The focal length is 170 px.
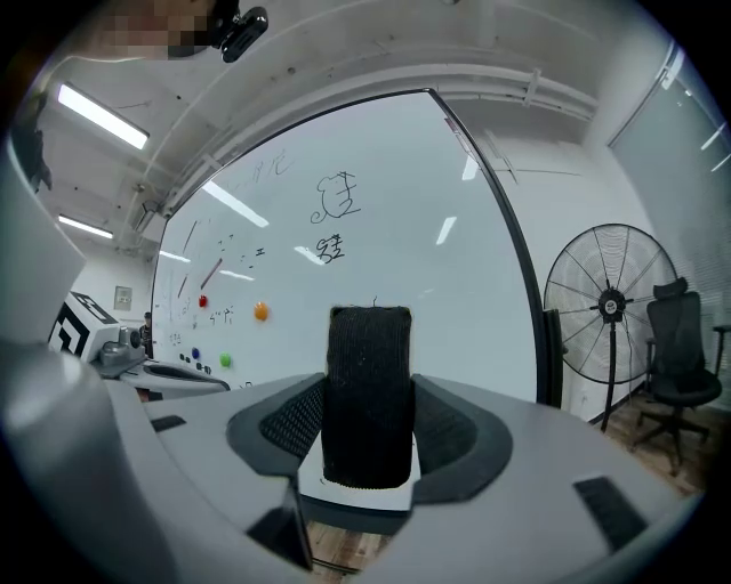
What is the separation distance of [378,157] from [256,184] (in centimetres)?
30.1

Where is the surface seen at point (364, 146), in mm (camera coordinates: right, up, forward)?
(-5, 281, 280)

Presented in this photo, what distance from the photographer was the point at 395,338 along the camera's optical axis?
3.92 inches

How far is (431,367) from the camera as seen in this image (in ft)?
0.646

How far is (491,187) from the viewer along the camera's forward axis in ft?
0.694

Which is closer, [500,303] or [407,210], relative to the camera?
[500,303]

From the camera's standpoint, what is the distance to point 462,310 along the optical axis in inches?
7.87

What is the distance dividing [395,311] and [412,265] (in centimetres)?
13.5

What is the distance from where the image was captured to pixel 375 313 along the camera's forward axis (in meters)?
0.105

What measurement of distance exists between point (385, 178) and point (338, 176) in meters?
0.089

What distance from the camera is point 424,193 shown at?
0.776 feet

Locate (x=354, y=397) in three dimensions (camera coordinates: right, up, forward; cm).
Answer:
(-0.8, -6.5, 9.4)

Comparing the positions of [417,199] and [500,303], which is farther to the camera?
[417,199]

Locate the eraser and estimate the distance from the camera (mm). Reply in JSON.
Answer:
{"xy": [368, 389], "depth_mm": 94}

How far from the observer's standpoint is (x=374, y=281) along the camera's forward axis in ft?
0.765

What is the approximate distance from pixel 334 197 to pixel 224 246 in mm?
289

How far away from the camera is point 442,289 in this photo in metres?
0.210

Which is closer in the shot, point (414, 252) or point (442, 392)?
point (442, 392)
